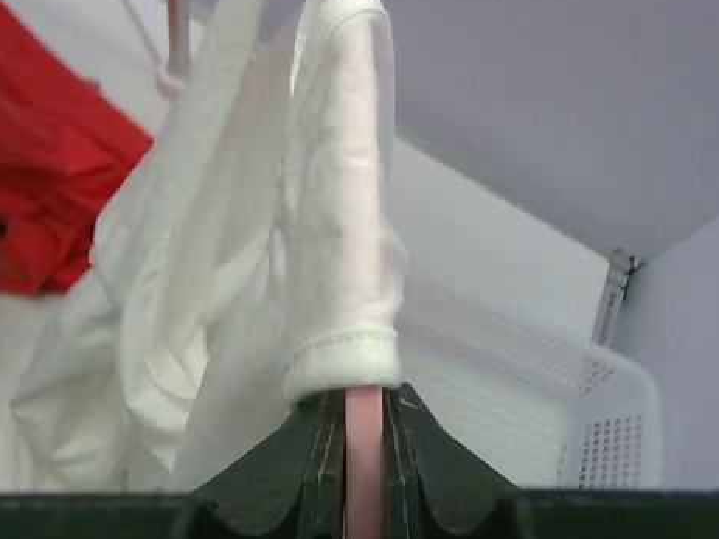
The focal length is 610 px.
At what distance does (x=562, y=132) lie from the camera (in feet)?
2.621

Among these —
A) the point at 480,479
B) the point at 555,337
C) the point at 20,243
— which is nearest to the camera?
the point at 480,479

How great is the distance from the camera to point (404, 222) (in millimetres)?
799

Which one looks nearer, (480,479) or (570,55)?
(480,479)

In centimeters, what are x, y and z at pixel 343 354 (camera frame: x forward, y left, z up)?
(11.8, 0.3, -1.7)

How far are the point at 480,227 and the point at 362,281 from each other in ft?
2.388

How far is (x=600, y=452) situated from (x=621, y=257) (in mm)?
340

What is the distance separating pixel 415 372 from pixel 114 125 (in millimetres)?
432

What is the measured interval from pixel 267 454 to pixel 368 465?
0.080 ft

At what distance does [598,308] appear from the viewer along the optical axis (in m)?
0.836

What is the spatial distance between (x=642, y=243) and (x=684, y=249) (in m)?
0.063

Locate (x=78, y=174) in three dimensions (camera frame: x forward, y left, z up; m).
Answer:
(0.570, 0.260, 0.087)

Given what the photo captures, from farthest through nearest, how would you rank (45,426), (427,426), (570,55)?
1. (570,55)
2. (45,426)
3. (427,426)

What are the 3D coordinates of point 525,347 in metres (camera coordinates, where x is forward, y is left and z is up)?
(0.683, -0.187, -0.088)

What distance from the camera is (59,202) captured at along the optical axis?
1.893 feet

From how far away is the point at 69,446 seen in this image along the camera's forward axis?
0.443 meters

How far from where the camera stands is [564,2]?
675 millimetres

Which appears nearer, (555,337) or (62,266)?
(62,266)

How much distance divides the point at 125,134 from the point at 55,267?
0.170 metres

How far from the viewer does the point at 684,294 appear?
2.535ft

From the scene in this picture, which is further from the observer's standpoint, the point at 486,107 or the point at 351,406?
the point at 486,107

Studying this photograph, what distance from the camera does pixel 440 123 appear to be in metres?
0.867

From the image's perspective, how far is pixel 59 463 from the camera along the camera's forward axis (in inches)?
17.54
